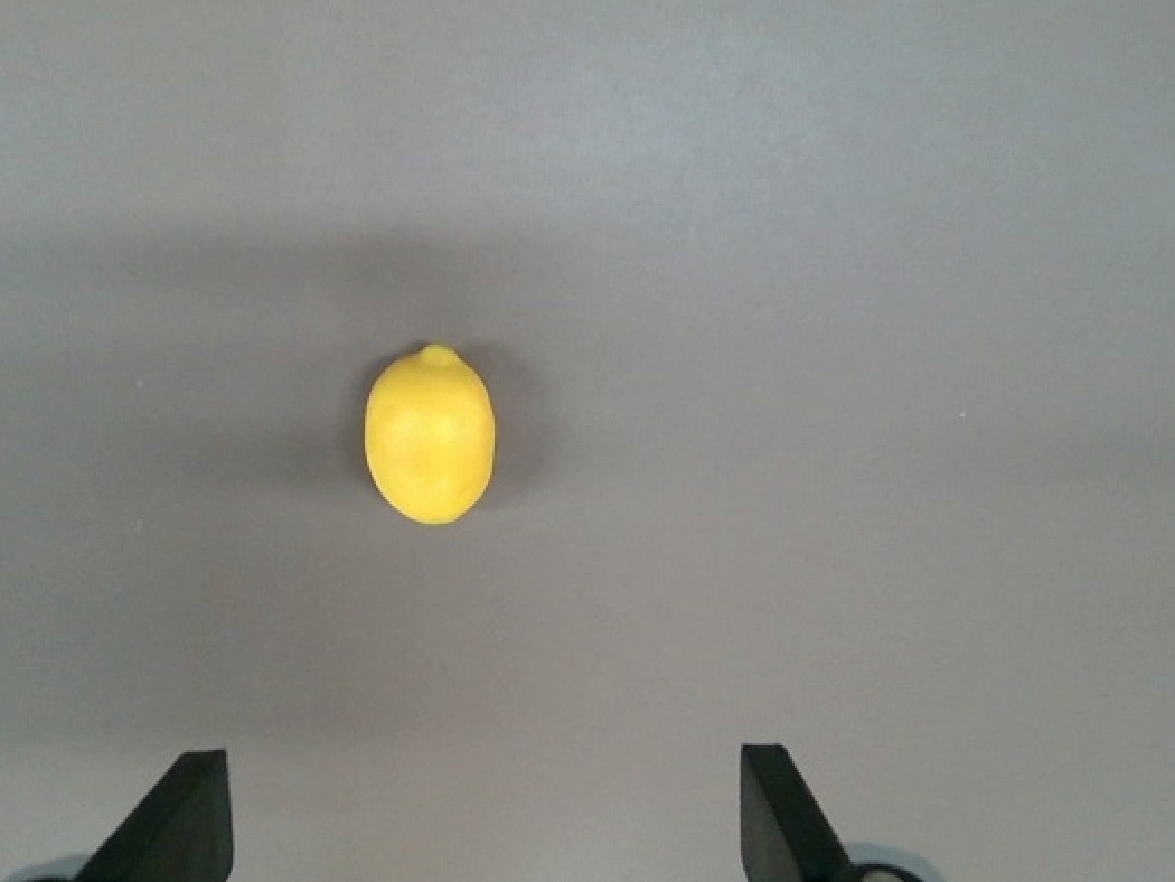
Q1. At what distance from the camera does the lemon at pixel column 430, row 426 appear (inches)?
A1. 16.5

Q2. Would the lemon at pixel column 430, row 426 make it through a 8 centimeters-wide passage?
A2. yep

